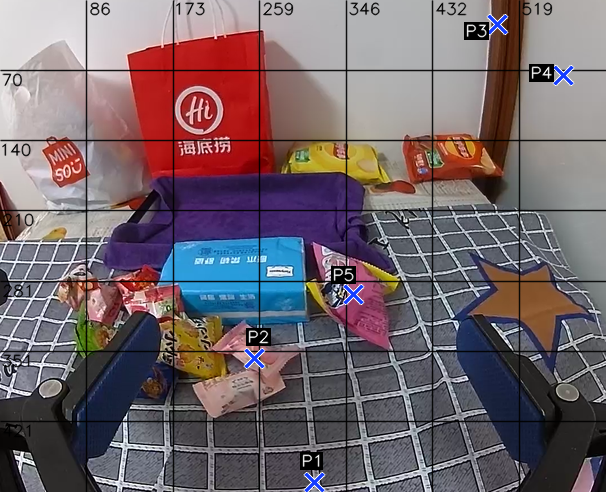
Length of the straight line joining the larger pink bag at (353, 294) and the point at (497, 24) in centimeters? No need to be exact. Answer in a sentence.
It's about 61 cm.
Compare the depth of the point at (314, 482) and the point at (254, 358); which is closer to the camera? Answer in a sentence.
I'd say the point at (314, 482).
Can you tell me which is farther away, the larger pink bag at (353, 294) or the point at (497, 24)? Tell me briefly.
The point at (497, 24), by depth.
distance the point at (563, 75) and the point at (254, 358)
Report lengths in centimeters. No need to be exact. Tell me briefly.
Just about 63 cm.
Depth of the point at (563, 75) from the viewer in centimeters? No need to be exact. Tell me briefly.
Estimated at 41 cm.
